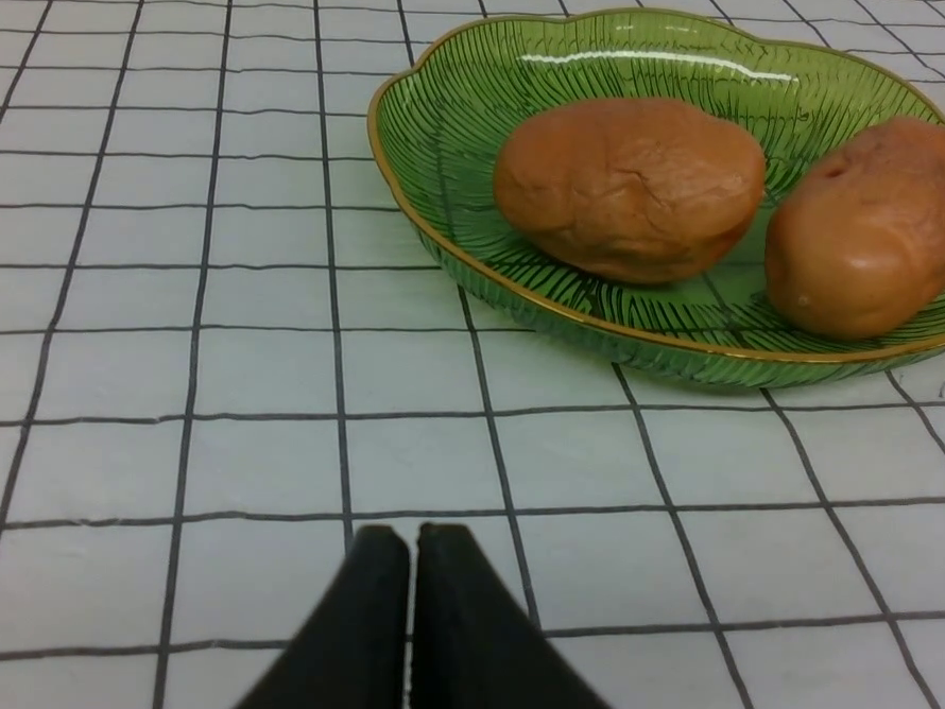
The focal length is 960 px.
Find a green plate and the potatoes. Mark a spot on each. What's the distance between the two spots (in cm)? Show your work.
Green plate: pixel (445, 123), depth ≈ 42.3 cm
Potatoes: pixel (631, 186), depth ≈ 31.8 cm
Difference in the image plane ≈ 7.3 cm
Depth difference = 42.3 - 31.8 = 10.5 cm
Total distance = √(difference in the image plane² + depth difference²) = √(7.3² + 10.5²) = 12.8 cm
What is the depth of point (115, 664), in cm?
23.7
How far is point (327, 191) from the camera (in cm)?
40.3
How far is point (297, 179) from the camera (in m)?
0.407
